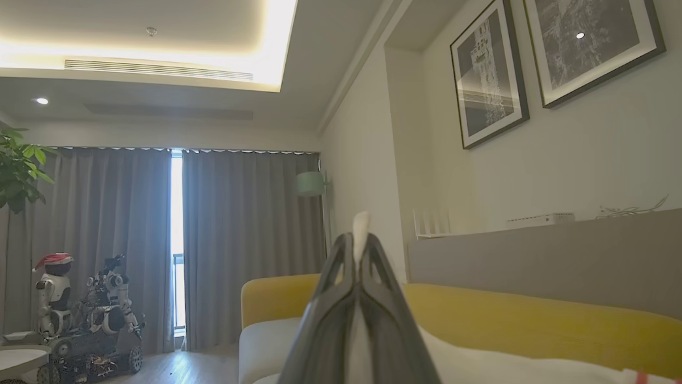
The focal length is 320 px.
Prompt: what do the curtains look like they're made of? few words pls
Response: Grey fabric

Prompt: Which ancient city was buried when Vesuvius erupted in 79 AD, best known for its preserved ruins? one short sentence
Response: Pompeii was buried by the eruption of Vesuvius in 79 AD.

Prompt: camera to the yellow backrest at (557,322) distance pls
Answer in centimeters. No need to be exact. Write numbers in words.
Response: Sixty-five centimetres

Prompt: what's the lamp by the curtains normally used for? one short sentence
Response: It's used to light up part of a room.

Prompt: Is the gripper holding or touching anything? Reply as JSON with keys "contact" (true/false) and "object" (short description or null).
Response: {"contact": true, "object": "soft-looking white item pinched between the jaws"}

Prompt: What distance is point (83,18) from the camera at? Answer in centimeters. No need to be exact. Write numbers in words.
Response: Two hundred thirty-three centimetres

